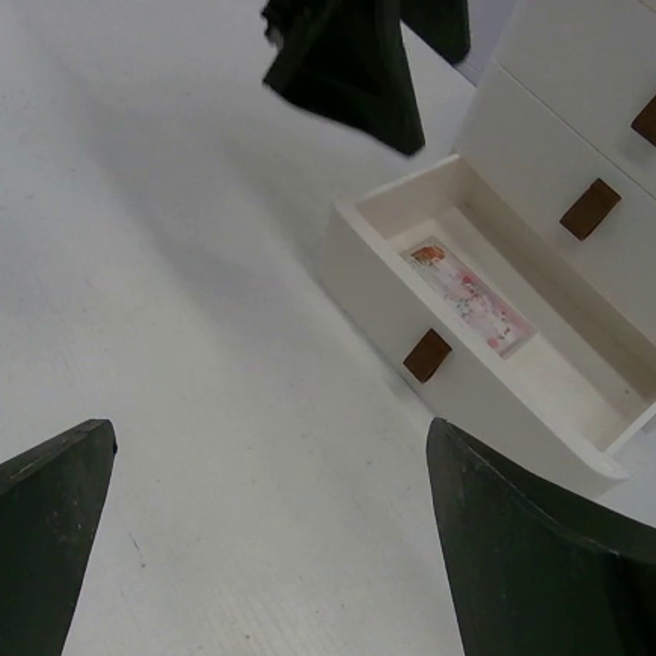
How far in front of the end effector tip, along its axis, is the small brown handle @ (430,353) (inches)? ~7 in
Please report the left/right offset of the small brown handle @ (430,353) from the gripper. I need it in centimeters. 10 cm right
